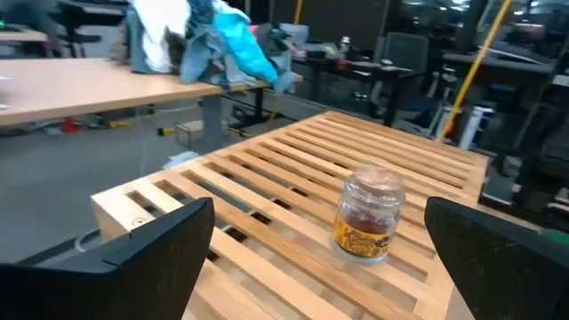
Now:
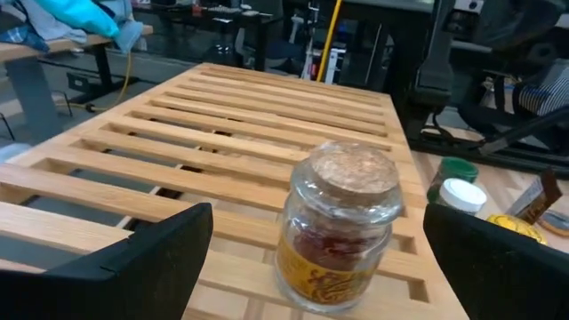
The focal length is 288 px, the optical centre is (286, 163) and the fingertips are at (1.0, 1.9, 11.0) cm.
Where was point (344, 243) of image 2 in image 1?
[368, 216]
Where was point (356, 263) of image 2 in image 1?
[371, 228]
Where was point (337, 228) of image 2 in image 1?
[364, 206]
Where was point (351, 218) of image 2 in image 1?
[373, 202]
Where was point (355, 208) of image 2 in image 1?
[375, 197]
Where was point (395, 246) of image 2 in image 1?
[422, 253]
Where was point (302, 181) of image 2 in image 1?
[352, 182]
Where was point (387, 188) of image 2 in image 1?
[388, 188]
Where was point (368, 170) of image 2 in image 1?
[384, 180]
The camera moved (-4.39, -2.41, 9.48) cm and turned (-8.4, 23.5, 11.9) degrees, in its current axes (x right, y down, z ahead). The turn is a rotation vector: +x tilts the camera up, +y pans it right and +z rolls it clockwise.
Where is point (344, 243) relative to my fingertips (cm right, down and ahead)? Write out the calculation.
Match in image 1: (368, 216)
Lens distortion: small
Corrected for the turn = (368, 216) rotated by (8.4, -23.5, -11.9) degrees = (252, 167)
Disparity in x = 252 - 344 = -92 px
Pixels from centre = 252 - 286 = -34 px
Depth = (focal length × move right - pixels from centre × move ahead) / disparity = (288 × (-4.39) - (-34) × 9.48) / (-92) = (-1264.32 - (-322.32)) / (-92) = -942 / (-92) = 10.2 cm
Right of the camera = (x - centre x) × depth / focal length = (344 - 286) × 10.2 / 288 = 2.1 cm
Down from the camera = (y - centre y) × depth / focal length = (243 - 163) × 10.2 / 288 = 2.8 cm
Offset = (right, down, depth) - fingertips = (2.1, 2.8, 10.2) - (1.0, 1.9, 11.0) = (1.1, 0.9, -0.8) cm
If I closed now, would that point be between the fingertips? yes
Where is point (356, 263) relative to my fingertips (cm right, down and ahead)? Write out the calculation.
Match in image 1: (371, 228)
Lens distortion: small
Corrected for the turn = (371, 228) rotated by (8.4, -23.5, -11.9) degrees = (257, 177)
Disparity in x = 257 - 356 = -99 px
Pixels from centre = 257 - 286 = -29 px
Depth = (focal length × move right - pixels from centre × move ahead) / disparity = (288 × (-4.39) - (-29) × 9.48) / (-99) = (-1264.32 - (-274.92)) / (-99) = -989.4 / (-99) = 10.0 cm
Right of the camera = (x - centre x) × depth / focal length = (356 - 286) × 10.0 / 288 = 2.4 cm
Down from the camera = (y - centre y) × depth / focal length = (263 - 163) × 10.0 / 288 = 3.5 cm
Offset = (right, down, depth) - fingertips = (2.4, 3.5, 10.0) - (1.0, 1.9, 11.0) = (1.4, 1.6, -1.0) cm
If I closed now, would that point be between the fingertips? maybe
